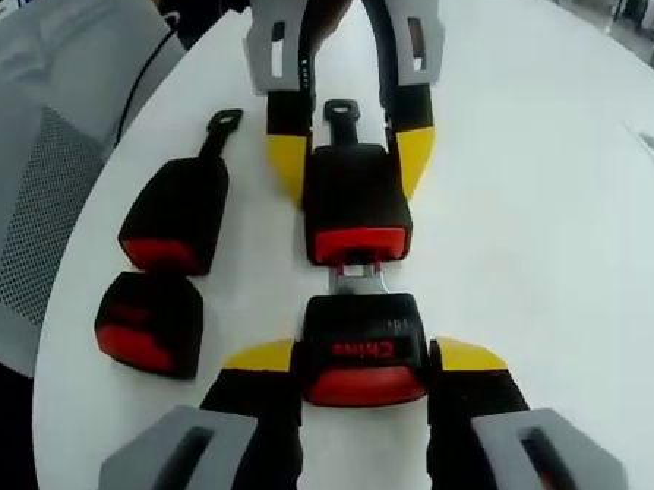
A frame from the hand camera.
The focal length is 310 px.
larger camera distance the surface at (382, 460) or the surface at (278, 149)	The surface at (278, 149)
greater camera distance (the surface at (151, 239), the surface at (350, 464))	The surface at (151, 239)
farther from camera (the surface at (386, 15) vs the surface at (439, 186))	The surface at (439, 186)
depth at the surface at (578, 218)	17.9cm
